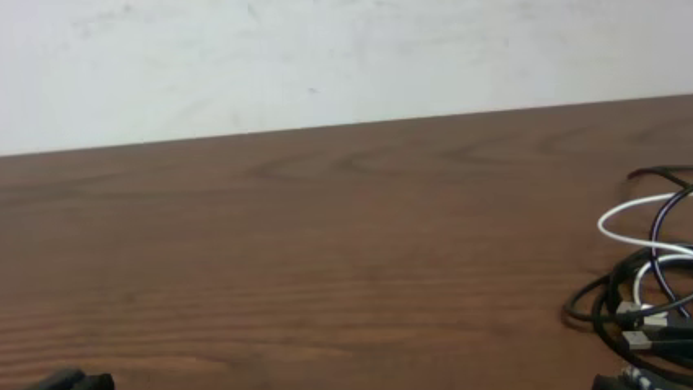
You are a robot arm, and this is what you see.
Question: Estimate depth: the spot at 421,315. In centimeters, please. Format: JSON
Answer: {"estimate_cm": 34.0}

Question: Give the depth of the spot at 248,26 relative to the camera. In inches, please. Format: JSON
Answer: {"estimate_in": 22.3}

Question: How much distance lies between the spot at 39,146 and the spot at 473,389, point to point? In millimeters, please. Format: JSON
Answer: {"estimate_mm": 552}

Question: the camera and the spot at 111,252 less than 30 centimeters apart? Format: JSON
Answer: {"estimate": false}

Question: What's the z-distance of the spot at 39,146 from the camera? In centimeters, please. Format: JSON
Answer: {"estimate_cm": 60.8}

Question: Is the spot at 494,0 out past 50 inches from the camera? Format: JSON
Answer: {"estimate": false}

